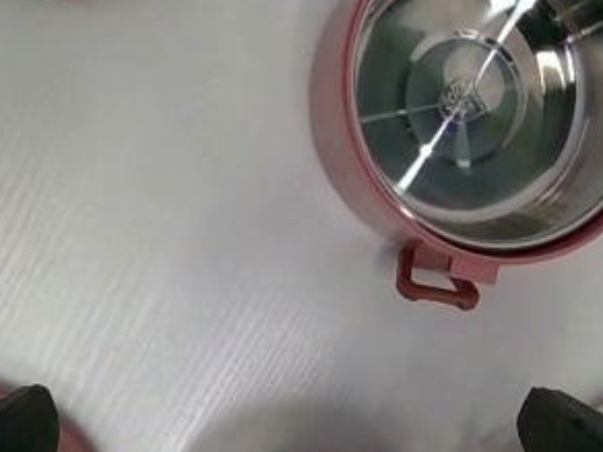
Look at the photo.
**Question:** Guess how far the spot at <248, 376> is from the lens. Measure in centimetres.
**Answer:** The camera is 37.6 centimetres from the spot at <248, 376>.

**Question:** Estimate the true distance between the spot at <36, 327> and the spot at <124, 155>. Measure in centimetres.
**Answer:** About 8.6 centimetres.

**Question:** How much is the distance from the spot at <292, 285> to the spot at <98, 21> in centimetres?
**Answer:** 14.5 centimetres or so.

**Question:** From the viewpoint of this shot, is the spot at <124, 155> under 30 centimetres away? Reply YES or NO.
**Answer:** NO

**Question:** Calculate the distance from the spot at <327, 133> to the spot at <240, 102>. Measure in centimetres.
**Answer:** Around 4.3 centimetres.

